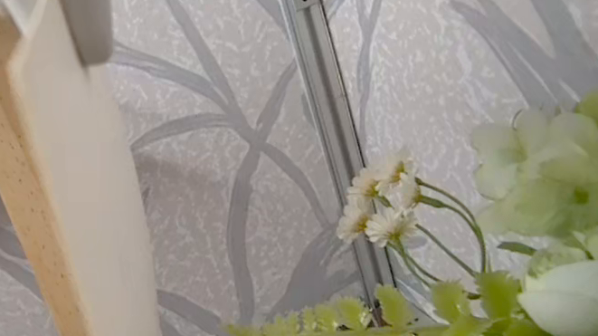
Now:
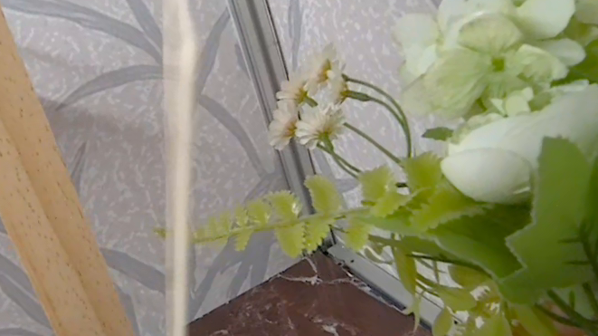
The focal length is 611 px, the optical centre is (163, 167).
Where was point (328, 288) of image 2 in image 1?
out of view
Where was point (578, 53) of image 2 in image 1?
out of view
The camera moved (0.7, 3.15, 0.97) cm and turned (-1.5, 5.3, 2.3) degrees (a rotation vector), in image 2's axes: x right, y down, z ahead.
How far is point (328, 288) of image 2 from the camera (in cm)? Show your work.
Match in image 1: out of view, so can't triangulate
Depth ≈ 67.2 cm
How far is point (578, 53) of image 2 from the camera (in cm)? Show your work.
Match in image 1: out of view, so can't triangulate
Depth ≈ 20.2 cm
